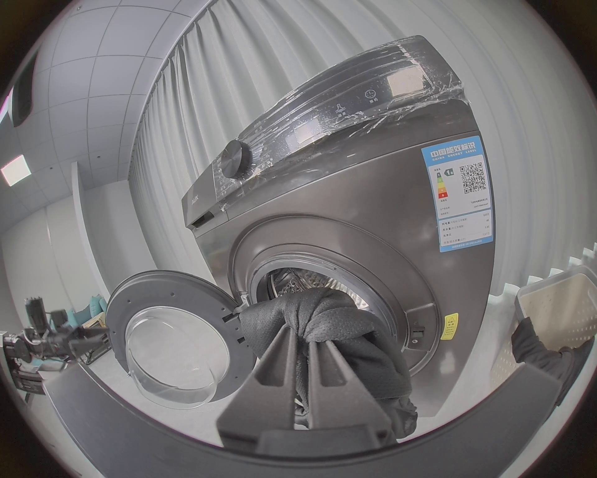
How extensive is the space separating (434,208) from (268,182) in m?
0.206

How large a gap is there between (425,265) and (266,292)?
36.4 centimetres

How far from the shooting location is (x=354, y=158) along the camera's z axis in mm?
157

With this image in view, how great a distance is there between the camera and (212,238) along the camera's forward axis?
35.9 cm

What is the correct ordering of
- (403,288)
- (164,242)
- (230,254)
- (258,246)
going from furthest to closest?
(164,242) → (230,254) → (258,246) → (403,288)

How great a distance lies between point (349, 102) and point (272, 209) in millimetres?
169

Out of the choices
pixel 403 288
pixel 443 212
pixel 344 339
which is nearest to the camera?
pixel 344 339

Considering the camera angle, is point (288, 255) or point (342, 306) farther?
point (288, 255)

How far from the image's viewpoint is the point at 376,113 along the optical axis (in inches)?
4.79

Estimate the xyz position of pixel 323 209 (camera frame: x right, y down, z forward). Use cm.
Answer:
(3.0, -3.5, 19.7)

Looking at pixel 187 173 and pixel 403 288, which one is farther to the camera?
pixel 187 173

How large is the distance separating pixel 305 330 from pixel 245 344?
419mm

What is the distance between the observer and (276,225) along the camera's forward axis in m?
0.257

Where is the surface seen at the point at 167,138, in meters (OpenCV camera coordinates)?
(-1.367, -1.031, 1.220)

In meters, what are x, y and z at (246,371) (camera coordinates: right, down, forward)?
(-0.156, 0.400, 0.384)

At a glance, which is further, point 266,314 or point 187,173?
point 187,173

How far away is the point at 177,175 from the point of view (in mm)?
1260

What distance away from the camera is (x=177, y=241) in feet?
5.595

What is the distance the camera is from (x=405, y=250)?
0.165 metres

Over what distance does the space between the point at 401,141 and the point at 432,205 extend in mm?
72

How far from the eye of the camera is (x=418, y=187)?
13.6 cm

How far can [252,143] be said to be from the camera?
21.3cm

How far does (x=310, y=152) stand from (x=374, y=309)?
0.231 meters
